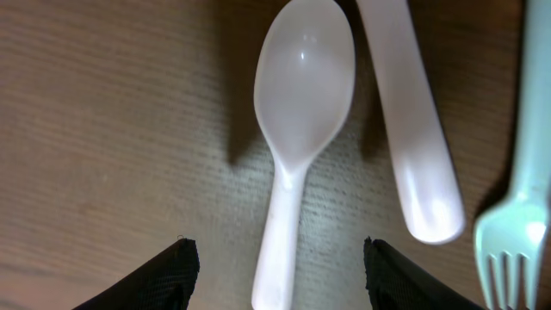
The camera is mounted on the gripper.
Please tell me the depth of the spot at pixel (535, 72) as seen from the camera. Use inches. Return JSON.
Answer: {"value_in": 3.5}
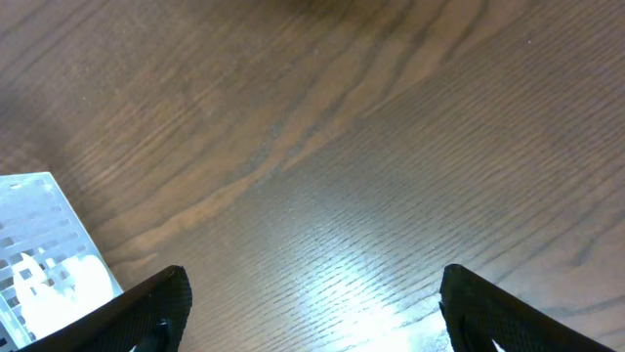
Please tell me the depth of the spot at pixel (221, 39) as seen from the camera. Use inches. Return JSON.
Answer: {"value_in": 9.6}
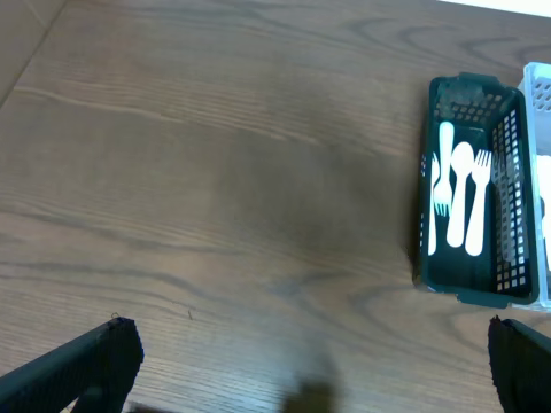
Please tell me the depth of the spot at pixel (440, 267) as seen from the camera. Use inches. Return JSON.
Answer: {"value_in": 18.6}
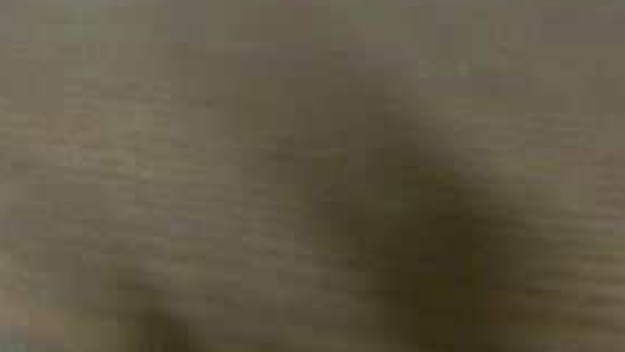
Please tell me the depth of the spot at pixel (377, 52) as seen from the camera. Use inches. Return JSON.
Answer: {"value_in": 11.0}
